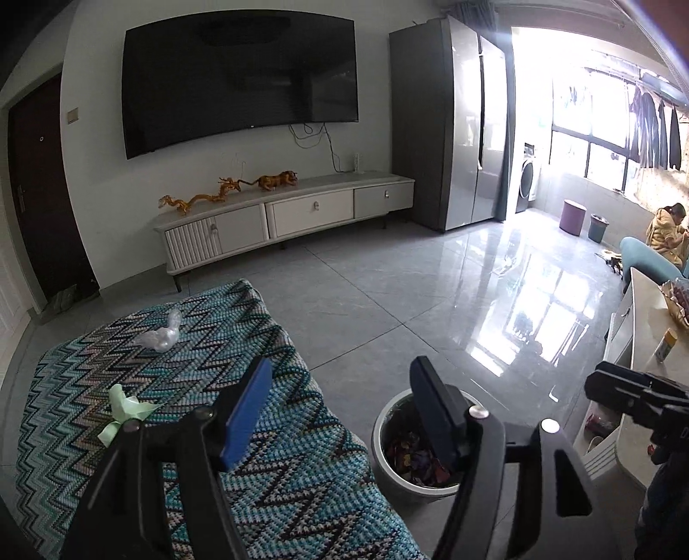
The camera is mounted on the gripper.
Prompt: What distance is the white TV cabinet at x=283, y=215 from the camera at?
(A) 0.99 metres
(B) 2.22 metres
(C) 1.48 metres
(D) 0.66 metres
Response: (C)

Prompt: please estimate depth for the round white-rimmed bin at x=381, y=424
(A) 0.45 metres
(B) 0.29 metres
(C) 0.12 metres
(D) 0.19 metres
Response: (A)

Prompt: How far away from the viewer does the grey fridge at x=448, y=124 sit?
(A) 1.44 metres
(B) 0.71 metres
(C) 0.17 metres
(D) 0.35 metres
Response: (A)

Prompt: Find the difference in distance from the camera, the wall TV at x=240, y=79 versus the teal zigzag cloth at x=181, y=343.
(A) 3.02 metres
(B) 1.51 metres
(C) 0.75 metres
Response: (C)

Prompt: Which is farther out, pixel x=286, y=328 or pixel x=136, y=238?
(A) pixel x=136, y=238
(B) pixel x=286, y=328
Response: (A)

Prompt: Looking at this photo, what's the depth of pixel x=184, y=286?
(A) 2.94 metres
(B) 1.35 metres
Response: (B)

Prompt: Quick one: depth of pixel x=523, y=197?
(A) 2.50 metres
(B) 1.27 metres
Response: (A)

